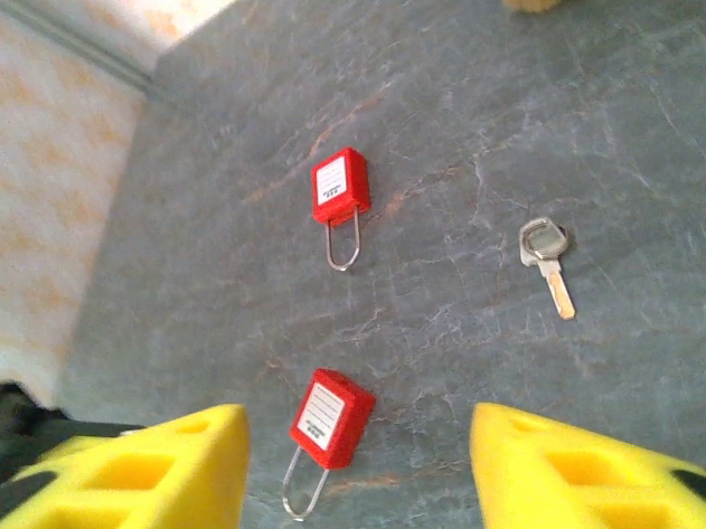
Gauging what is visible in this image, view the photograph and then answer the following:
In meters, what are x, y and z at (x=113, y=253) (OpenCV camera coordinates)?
(-0.331, -0.015, 0.604)

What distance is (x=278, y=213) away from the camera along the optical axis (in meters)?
0.378

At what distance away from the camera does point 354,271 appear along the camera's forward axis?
0.300 metres

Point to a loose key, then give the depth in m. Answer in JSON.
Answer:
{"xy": [546, 257], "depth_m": 0.214}

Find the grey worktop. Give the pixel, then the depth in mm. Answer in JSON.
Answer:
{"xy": [466, 130], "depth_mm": 272}

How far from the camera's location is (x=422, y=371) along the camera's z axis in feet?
0.805

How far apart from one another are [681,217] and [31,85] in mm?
824

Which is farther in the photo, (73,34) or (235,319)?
(73,34)

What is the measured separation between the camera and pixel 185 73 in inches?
24.61

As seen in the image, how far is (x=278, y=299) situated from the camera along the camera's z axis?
346 mm

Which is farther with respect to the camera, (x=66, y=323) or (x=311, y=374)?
(x=66, y=323)

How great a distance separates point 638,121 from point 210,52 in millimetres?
545

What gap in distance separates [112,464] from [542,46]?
11.25 inches

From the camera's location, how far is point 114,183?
73.9 cm

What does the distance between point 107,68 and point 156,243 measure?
0.404 meters

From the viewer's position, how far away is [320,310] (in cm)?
31.1

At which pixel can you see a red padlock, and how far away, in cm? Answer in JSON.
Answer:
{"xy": [330, 419], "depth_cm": 25.2}

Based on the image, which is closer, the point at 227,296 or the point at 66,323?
the point at 227,296

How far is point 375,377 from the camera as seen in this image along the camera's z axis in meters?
0.265

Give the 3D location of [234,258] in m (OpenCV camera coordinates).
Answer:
(-0.109, -0.005, 0.402)
